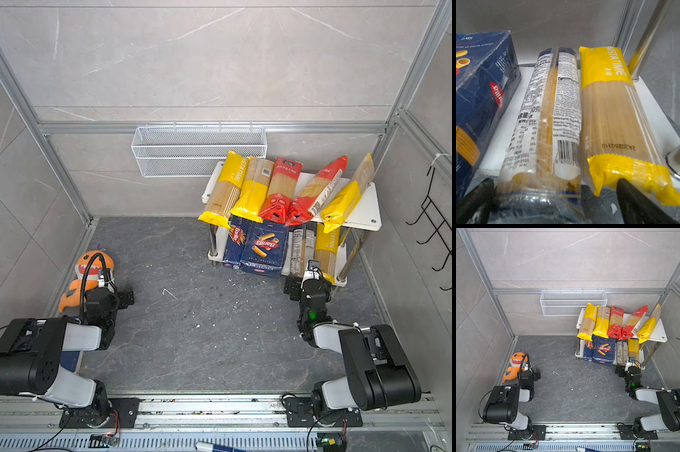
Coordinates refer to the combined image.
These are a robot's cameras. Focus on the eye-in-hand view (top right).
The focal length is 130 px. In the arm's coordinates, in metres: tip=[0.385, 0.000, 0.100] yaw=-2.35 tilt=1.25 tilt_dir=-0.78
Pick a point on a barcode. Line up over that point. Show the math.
Barcode: at (568, 150)
Spot straight below the gripper: (555, 183)
Gap right in the image ≈ 0.011 m
Gap up in the image ≈ 0.023 m
Image right, in the arm's axes = (cos(yaw), sin(yaw)) = (cos(-2.35), sin(-2.35)) = (-0.703, -0.711)
Image up, in the arm's axes = (-sin(yaw), cos(yaw)) = (0.711, -0.703)
Move = gap right × image right + gap up × image up = 0.011 × (-0.703, -0.711) + 0.023 × (0.711, -0.703) = (0.009, -0.024) m
Target = tip + move = (0.385, 0.000) + (0.009, -0.024) = (0.394, -0.024) m
Distance to move = √(0.009² + (-0.024)²) = 0.026 m
Already lined up (within 0.02 m)? 0.026 ≥ 0.02, so no
